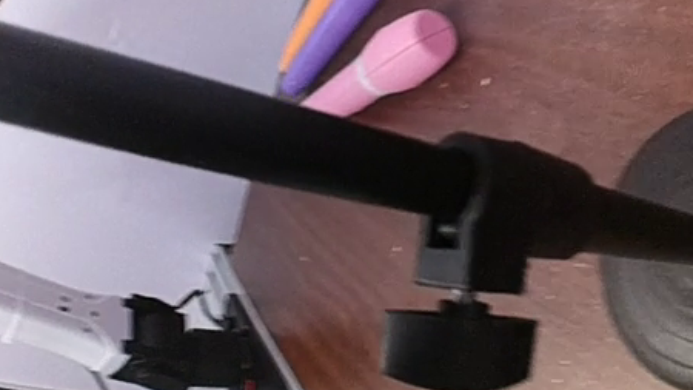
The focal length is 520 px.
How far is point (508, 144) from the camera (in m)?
0.089
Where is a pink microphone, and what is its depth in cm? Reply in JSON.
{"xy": [415, 47], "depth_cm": 31.5}
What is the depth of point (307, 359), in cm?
42.4
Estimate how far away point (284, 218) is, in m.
0.523
